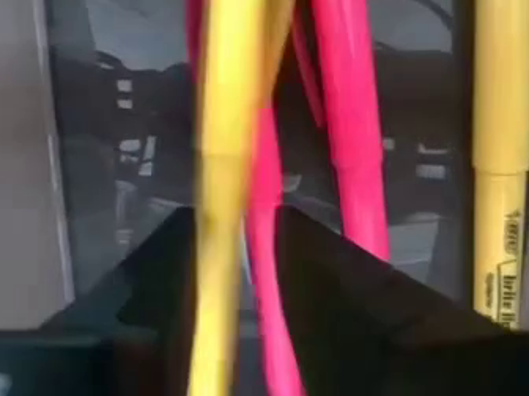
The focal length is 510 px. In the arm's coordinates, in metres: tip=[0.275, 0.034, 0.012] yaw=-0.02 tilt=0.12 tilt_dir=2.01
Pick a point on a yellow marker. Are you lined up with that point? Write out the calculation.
Yellow marker: pixel (235, 44)
Going straight down, the gripper lands at: (240, 233)
Offset right in the image: about -0.003 m
Offset up in the image: about 0.041 m
Image right, in the arm's axes = (cos(yaw), sin(yaw)) = (cos(-0.02), sin(-0.02)) = (1.000, -0.020)
Image up, in the arm's axes = (-sin(yaw), cos(yaw)) = (0.020, 1.000)
Move = offset right * image right + offset up * image up = -0.003 * (1.000, -0.020) + 0.041 * (0.020, 1.000) = (-0.002, 0.041) m
New position = tip + move = (0.275, 0.034) + (-0.002, 0.041) = (0.273, 0.075) m
Distance to move = sqrt((-0.002)^2 + 0.041^2) = 0.041 m
Lined up (within 0.02 m)? 0.041 >= 0.02, so no
